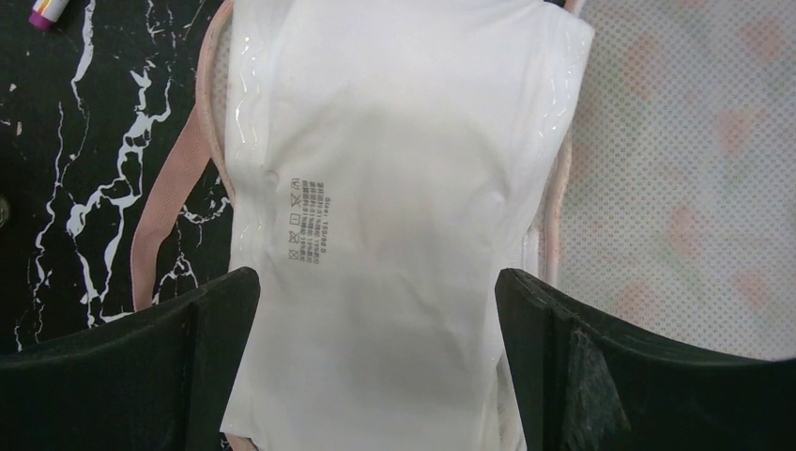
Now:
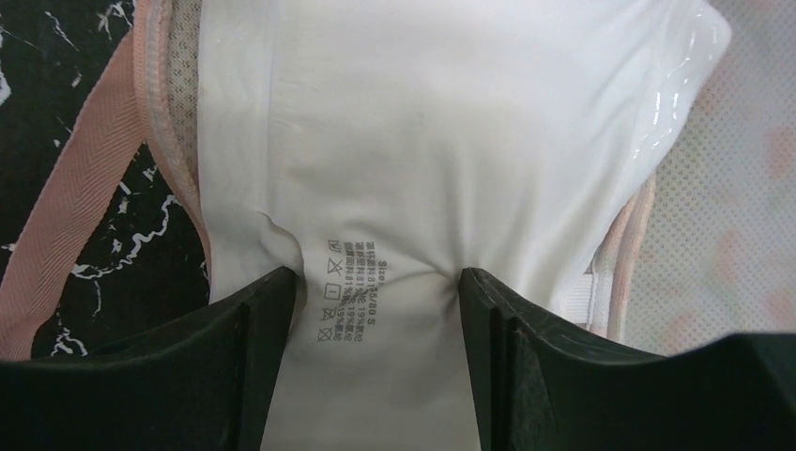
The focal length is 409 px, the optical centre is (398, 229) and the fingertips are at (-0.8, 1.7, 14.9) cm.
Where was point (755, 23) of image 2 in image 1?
[688, 19]
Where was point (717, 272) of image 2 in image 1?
[673, 245]
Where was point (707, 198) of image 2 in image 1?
[654, 174]
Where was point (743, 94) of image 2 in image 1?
[684, 80]
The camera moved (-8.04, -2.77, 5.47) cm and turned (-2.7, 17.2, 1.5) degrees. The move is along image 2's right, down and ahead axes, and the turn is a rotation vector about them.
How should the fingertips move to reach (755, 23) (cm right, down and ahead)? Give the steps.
In image 1: (688, 19)
Lens distortion: small
With the camera's turn undone = (688, 19) rotated by (2.7, -17.2, -1.5) degrees = (532, 21)
Shift in x = 532 - 755 = -223 px
Pixels from centre = 532 - 398 = 134 px
Depth = (focal length · move right - pixels from centre · move ahead) / shift = (409 · (-8.04) - 134 · 5.47) / (-223) = (-3288.36 - 732.98) / (-223) = -4021.34 / (-223) = 18.0 cm
Right of the camera ≈ 15.9 cm
Down from the camera ≈ -9.2 cm
From the fingertips = (right, down, depth) - fingertips = (15.9, -9.2, 18.0) - (-0.8, 1.7, 14.9) = (16.7, -10.9, 3.1) cm
Between the fingers? no
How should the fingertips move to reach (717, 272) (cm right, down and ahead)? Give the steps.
In image 1: (673, 245)
Lens distortion: small
With the camera's turn undone = (673, 245) rotated by (2.7, -17.2, -1.5) degrees = (521, 220)
Shift in x = 521 - 717 = -196 px
Pixels from centre = 521 - 398 = 123 px
Depth = (focal length · move right - pixels from centre · move ahead) / shift = (409 · (-8.04) - 123 · 5.47) / (-196) = (-3288.36 - 672.81) / (-196) = -3961.17 / (-196) = 20.2 cm
Right of the camera ≈ 16.0 cm
Down from the camera ≈ 2.1 cm
From the fingertips = (right, down, depth) - fingertips = (16.0, 2.1, 20.2) - (-0.8, 1.7, 14.9) = (16.8, 0.4, 5.3) cm
Between the fingers? no
